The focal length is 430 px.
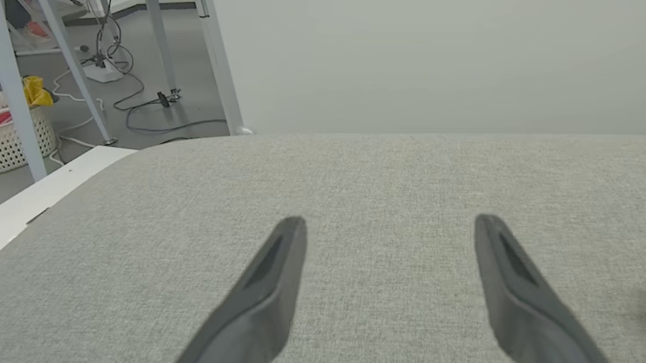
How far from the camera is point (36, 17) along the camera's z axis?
2.216m

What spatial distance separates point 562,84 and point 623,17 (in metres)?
0.106

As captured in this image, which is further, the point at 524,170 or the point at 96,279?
the point at 524,170

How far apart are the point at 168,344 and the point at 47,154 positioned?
130.2 centimetres

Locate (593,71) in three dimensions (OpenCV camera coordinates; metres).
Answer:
(0.363, -0.149, 0.539)

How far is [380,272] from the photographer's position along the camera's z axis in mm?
251

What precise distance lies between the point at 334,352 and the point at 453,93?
49.0 centimetres

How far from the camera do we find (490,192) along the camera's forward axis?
303mm

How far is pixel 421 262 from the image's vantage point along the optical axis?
0.252 metres

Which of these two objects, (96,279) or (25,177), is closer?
(96,279)

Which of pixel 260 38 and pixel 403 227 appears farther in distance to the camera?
pixel 260 38

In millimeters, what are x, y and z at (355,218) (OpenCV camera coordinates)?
(23, 26, 299)

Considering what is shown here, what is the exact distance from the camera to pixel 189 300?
259mm

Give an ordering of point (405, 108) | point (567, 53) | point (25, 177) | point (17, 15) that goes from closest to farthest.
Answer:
point (567, 53)
point (405, 108)
point (25, 177)
point (17, 15)

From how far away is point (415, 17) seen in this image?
0.570 metres

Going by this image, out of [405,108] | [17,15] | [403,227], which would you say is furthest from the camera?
[17,15]

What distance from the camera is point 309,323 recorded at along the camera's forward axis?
0.229m

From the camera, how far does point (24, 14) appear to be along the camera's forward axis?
89.03 inches

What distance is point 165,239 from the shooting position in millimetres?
315

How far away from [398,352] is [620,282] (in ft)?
0.431

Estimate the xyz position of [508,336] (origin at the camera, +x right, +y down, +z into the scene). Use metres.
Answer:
(0.037, 0.031, 0.080)

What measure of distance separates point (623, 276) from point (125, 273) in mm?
306

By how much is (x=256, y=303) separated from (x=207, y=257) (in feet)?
0.730
